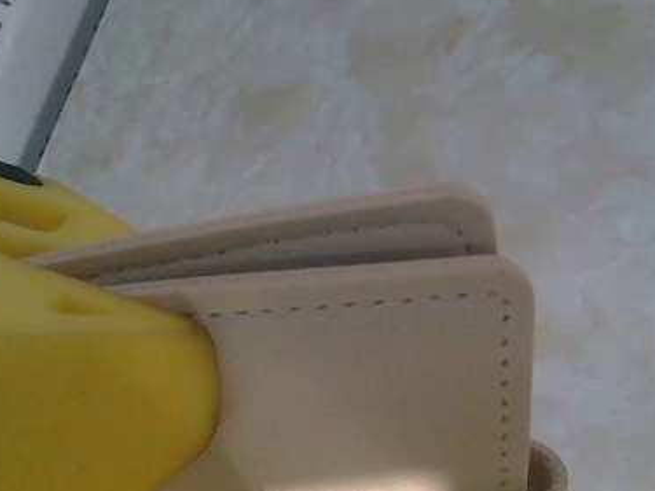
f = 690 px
what depth is the point at (156, 55) at
Use metres. Tell me briefly.
Roughly 0.485 metres.
Tell me the distance from the viewpoint to the point at (259, 324). Use metres. Answer in a sentence.
That's 0.075 metres.
How far away from the viewer does the holder near (358, 360) sit? Use metres. Tell me briefly.
Roughly 0.076 metres.
